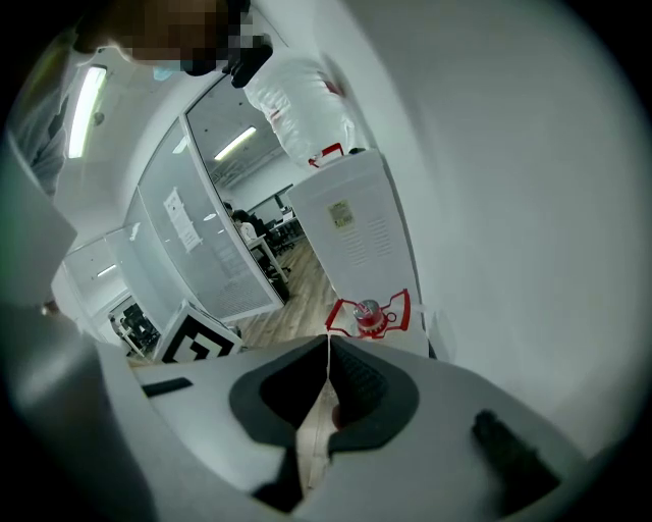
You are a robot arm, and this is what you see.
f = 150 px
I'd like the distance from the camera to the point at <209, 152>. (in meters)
Approximately 2.424 m
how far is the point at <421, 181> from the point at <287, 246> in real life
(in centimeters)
Approximately 449.9 cm
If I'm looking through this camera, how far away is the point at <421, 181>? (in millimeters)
Approximately 223 mm
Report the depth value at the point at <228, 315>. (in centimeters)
Approximately 182.0 cm
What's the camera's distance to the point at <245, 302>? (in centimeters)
Approximately 165.9 cm
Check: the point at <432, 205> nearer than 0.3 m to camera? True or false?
True
